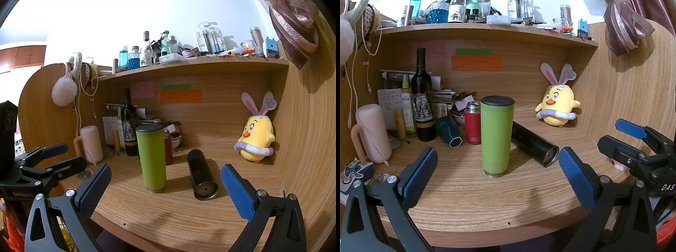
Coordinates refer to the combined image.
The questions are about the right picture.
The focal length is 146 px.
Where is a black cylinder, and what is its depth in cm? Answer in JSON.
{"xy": [533, 143], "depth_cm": 37.5}
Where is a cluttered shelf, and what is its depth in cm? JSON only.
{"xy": [489, 28], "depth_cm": 35.1}
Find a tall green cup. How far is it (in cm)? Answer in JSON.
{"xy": [496, 136], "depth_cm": 28.1}
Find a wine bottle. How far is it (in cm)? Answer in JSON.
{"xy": [423, 100], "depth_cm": 39.6}
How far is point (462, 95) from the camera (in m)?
0.561
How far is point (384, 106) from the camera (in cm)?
39.3
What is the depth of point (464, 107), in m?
0.548
